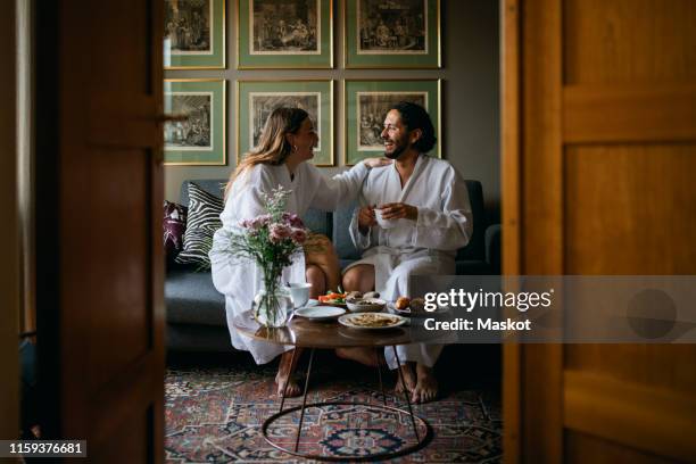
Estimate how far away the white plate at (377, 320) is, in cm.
243.8
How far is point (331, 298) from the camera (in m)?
2.809
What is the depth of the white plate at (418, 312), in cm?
258.2
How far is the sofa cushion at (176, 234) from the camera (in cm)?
365.0
